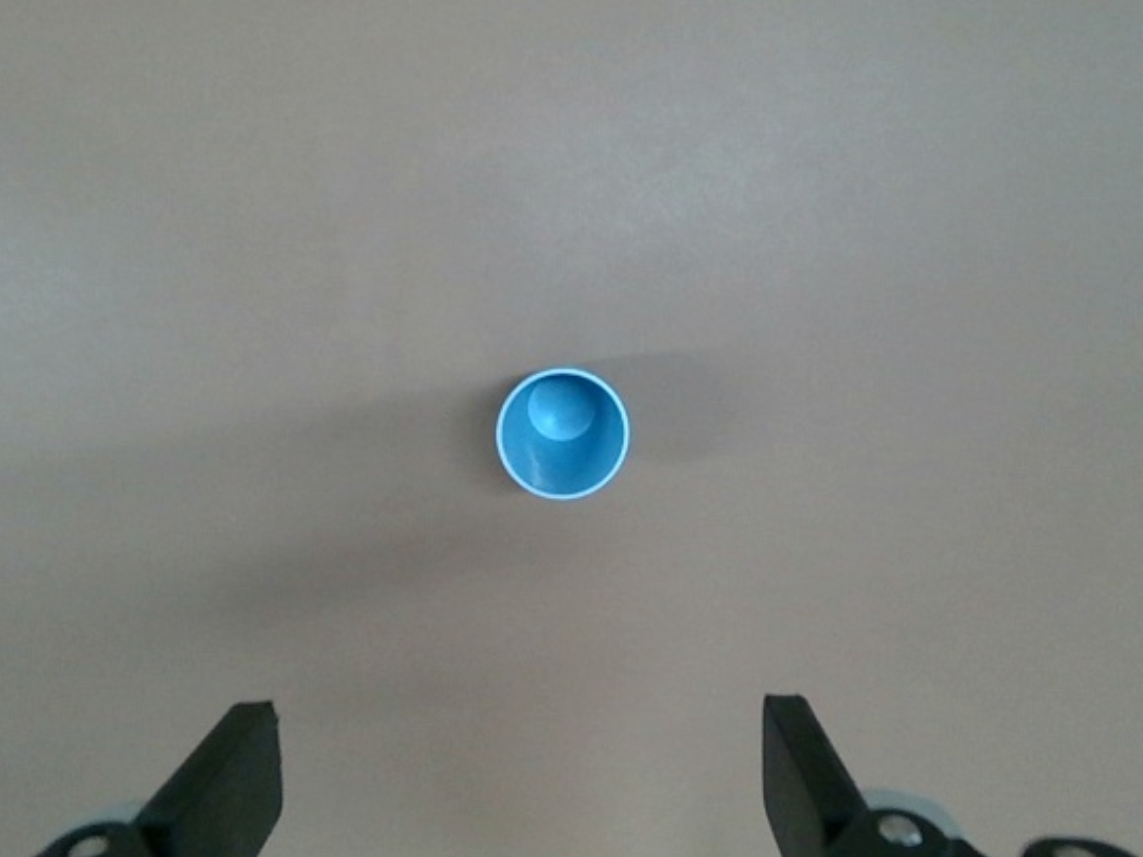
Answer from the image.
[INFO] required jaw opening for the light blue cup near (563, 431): 3.5 in.
